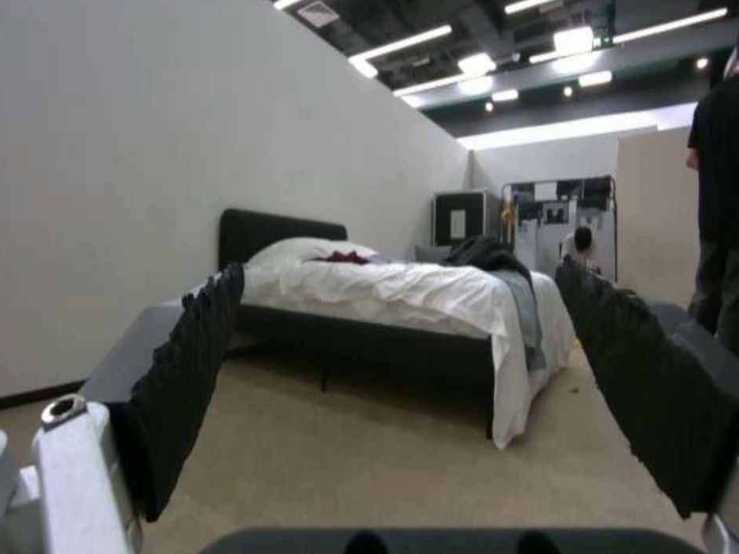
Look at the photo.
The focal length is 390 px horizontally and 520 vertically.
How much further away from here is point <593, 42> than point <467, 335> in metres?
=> 4.95 metres.
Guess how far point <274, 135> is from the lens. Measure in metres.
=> 2.99 metres.
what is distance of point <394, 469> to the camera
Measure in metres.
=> 1.36 metres.
